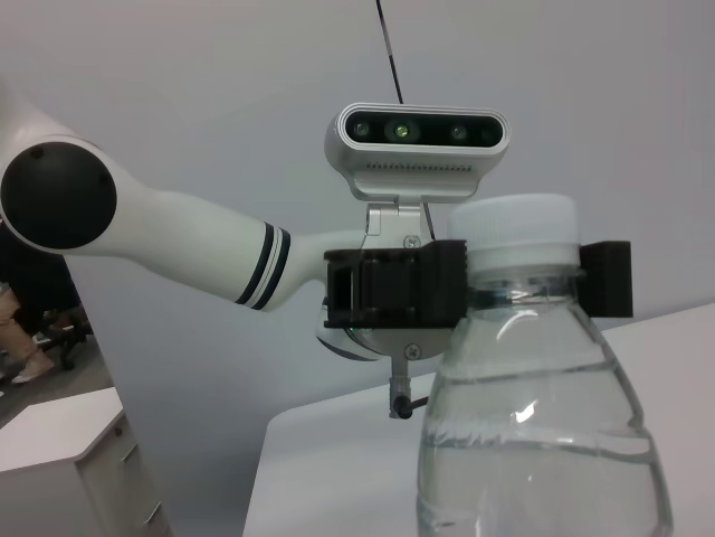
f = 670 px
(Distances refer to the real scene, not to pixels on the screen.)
Please give distance of the point at (517, 123) from the point at (277, 64).
Answer: 26.5 cm.
Using depth, how far is the point at (136, 242) from the point at (122, 383)?
Answer: 43.5 cm.
Find the distance between the point at (375, 425) and the point at (313, 203).
Answer: 25.0 cm.
please estimate depth for the point at (196, 457)
Answer: 80.7 cm.
What is the depth value of the point at (277, 64)?
Answer: 71.4 cm.
